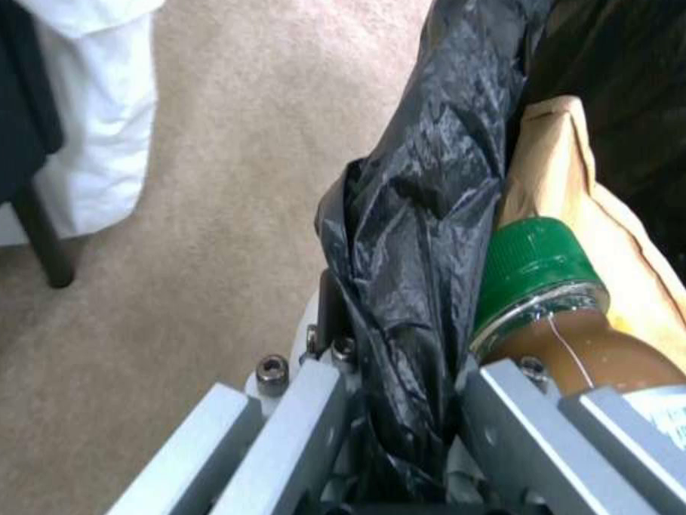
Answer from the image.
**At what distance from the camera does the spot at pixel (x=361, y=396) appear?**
Estimated at 3.7 in.

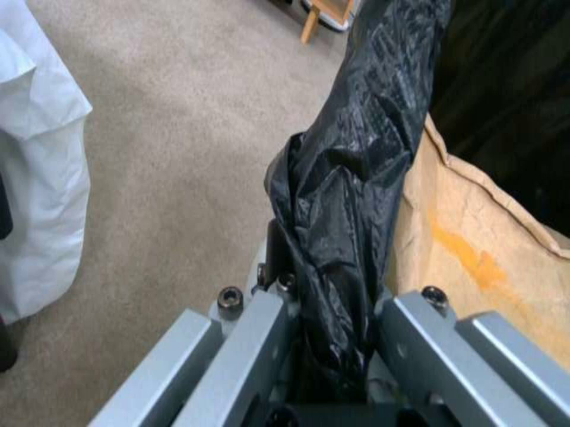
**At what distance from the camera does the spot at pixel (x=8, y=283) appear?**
Estimated at 13.2 in.

